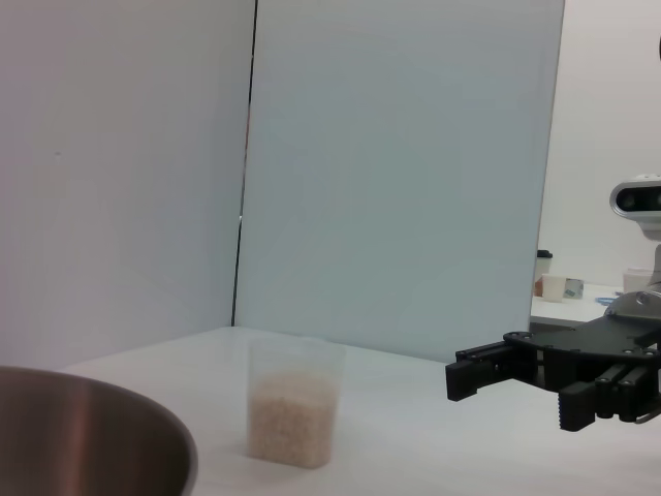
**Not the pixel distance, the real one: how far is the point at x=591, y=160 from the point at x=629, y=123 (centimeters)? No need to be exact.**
15 centimetres

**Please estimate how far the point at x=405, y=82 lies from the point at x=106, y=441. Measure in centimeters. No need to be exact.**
59 centimetres

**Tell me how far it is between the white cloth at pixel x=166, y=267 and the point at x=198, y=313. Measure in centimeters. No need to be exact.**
This image doesn't seem to have a white cloth in it.

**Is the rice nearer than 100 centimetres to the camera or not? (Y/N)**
Y

